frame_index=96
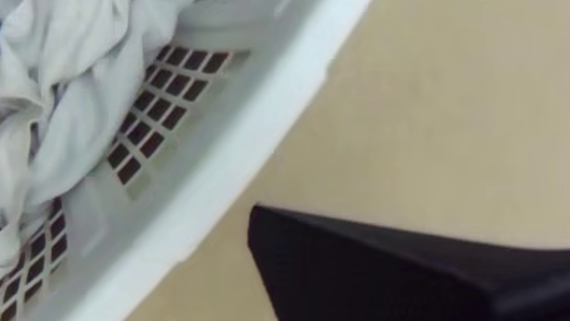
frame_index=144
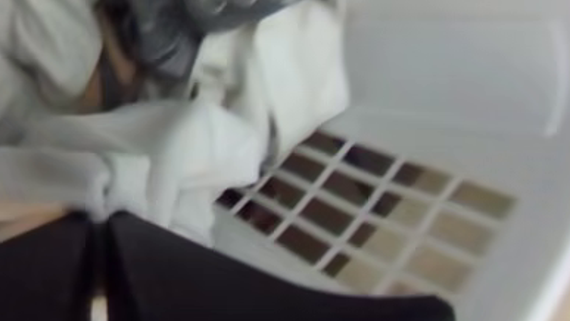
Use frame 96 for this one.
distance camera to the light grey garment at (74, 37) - 28.7 cm
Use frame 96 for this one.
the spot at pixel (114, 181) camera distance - 26.4 cm
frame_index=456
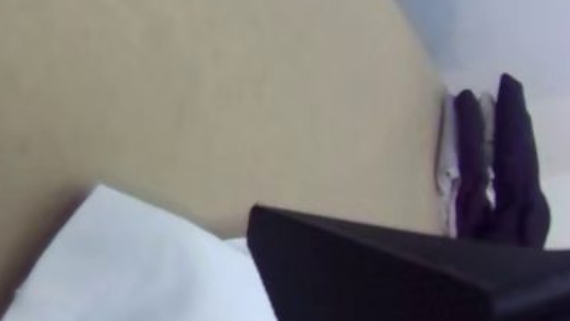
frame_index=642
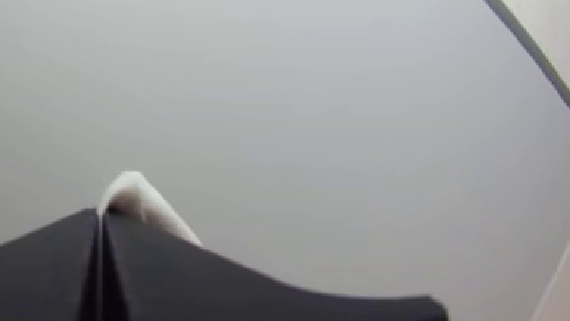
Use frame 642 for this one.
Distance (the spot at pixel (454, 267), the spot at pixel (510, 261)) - 19.5 cm
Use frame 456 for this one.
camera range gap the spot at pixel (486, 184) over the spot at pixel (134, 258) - 48.2 cm
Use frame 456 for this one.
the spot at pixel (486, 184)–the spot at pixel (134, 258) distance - 58.7 cm
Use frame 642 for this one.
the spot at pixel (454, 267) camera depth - 101.4 cm
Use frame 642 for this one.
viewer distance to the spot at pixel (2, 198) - 65.1 cm
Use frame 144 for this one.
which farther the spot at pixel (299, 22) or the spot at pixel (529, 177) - The spot at pixel (299, 22)
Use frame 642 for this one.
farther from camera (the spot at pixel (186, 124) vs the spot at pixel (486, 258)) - The spot at pixel (486, 258)
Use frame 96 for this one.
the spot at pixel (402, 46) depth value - 25.5 cm
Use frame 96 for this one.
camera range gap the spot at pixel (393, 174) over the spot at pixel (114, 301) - 6.0 cm
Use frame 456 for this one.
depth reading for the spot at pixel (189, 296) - 20.2 cm
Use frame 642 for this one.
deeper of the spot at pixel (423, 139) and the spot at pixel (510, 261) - The spot at pixel (510, 261)
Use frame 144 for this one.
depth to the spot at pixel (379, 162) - 28.7 cm
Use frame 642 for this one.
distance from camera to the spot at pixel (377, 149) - 89.4 cm
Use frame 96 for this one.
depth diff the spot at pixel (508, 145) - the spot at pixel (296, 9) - 6.6 cm
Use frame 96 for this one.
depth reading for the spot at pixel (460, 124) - 27.9 cm
